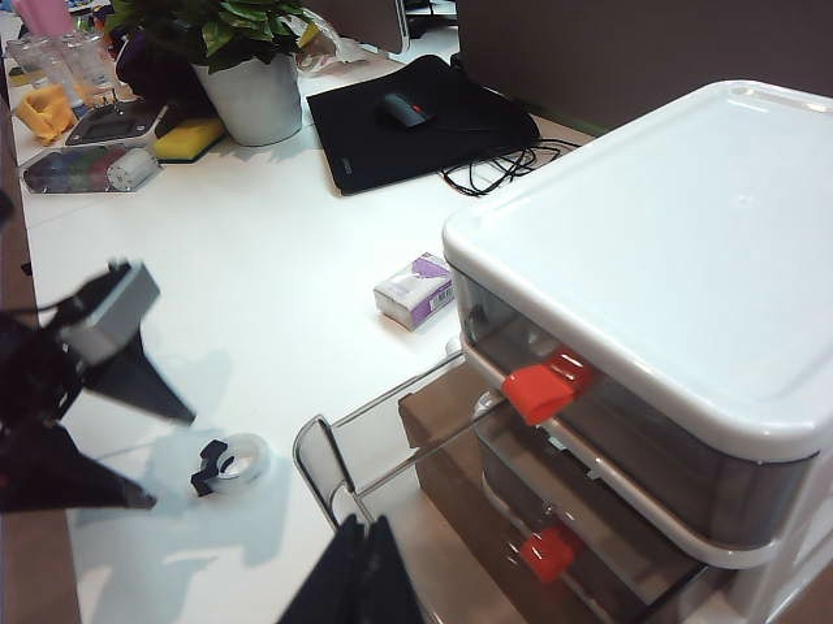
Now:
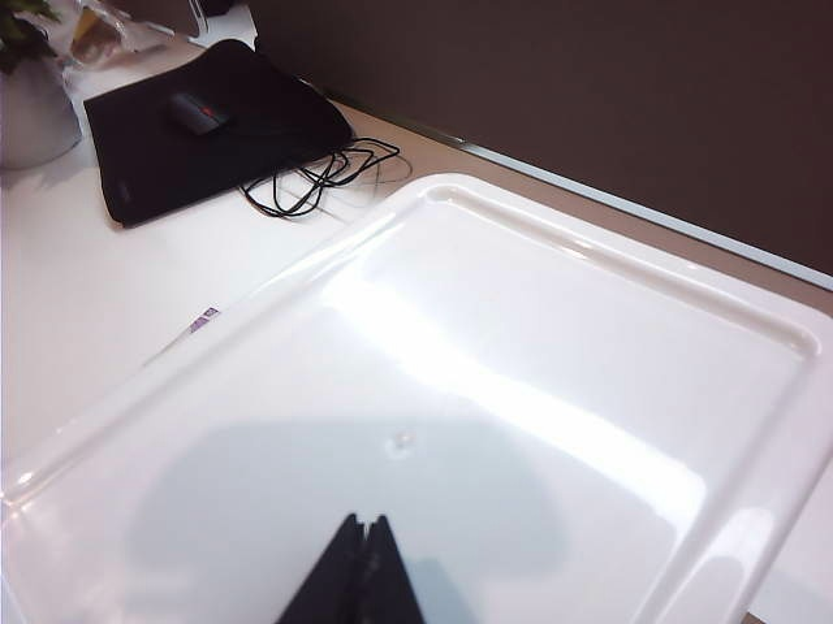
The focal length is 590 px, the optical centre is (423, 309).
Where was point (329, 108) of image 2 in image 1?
[520, 112]
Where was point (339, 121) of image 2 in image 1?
[528, 123]
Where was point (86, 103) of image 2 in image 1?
[308, 98]
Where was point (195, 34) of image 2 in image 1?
[397, 51]
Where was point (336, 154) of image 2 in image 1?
[526, 150]
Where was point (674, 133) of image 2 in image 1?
out of view
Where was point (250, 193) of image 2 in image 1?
[449, 176]
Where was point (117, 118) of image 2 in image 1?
[337, 111]
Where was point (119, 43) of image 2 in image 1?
[333, 54]
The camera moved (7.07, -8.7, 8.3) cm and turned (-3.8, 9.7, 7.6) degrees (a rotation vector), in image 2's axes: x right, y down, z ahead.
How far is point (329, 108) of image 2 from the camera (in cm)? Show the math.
In image 1: (520, 112)
Lens distortion: small
Corrected for the turn = (520, 112) rotated by (3.8, -9.7, -7.6) degrees = (391, 65)
Shift in x = 391 - 329 = 62 px
Pixels from centre = 391 - 423 = -32 px
Depth = (focal length × move right - pixels from centre × move ahead) / shift = (590 × 7.07 - (-32) × 8.3) / 62 = (4171.3 - (-265.6)) / 62 = 4436.9 / 62 = 71.6 cm
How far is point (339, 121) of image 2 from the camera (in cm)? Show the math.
In image 1: (528, 123)
Lens distortion: small
Corrected for the turn = (528, 123) rotated by (3.8, -9.7, -7.6) degrees = (400, 76)
Shift in x = 400 - 339 = 61 px
Pixels from centre = 400 - 423 = -23 px
Depth = (focal length × move right - pixels from centre × move ahead) / shift = (590 × 7.07 - (-23) × 8.3) / 61 = (4171.3 - (-190.9)) / 61 = 4362.2 / 61 = 71.5 cm
